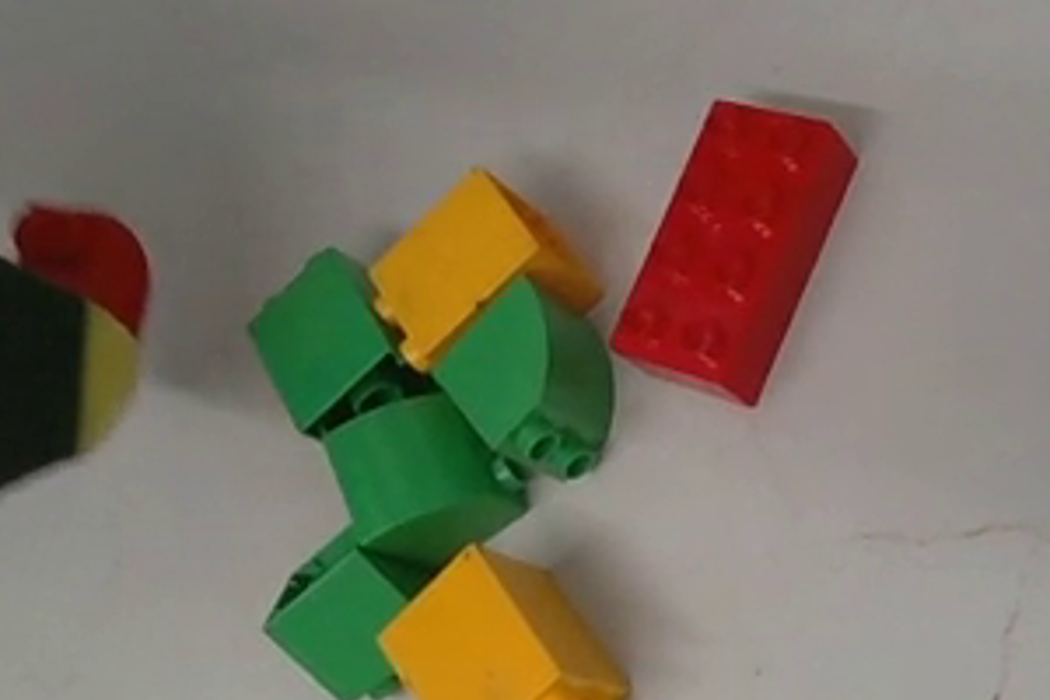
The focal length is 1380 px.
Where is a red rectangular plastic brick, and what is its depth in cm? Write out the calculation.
Pixel: (729, 264)
Endpoints: (681, 378), (790, 117)
Apparent size = √((790 − 681)² + (378 − 117)²) = 283 px
Physical size ≈ 6.3 cm
Distance from the camera = focal length × physical size ÷ apparent size = 1380 × 6.3 ÷ 283 = 30.7 cm
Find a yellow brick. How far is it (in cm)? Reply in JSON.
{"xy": [495, 656], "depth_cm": 28.9}
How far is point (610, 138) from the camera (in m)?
0.352
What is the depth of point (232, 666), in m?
0.363
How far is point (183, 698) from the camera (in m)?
0.368
